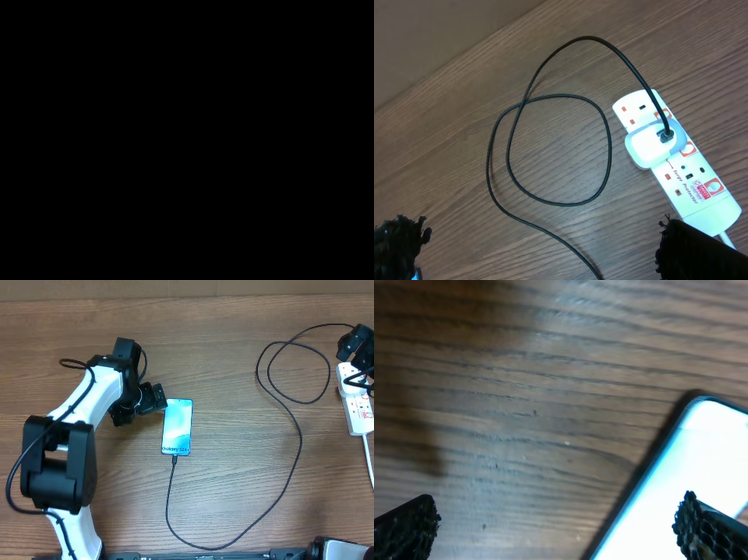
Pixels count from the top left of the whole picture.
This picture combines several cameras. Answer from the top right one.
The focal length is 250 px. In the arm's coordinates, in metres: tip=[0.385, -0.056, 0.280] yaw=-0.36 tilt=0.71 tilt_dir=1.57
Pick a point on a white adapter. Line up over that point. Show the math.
White adapter: pixel (652, 144)
Where the gripper would land: (601, 207)
Gap right in the picture ≈ 0.070 m
Gap up in the picture ≈ 0.076 m
Picture right, in the arm's axes = (cos(yaw), sin(yaw)) = (cos(-0.36), sin(-0.36)) = (0.936, -0.352)
Picture up, in the arm's axes = (-sin(yaw), cos(yaw)) = (0.352, 0.936)
Move = gap right × picture right + gap up × picture up = 0.070 × (0.936, -0.352) + 0.076 × (0.352, 0.936) = (0.092, 0.046) m
New position = tip + move = (0.385, -0.056) + (0.092, 0.046) = (0.477, -0.010) m
Distance to move = √(0.092² + 0.046²) = 0.103 m
Lined up before the move (within 0.02 m)? 0.103 ≥ 0.02, so no
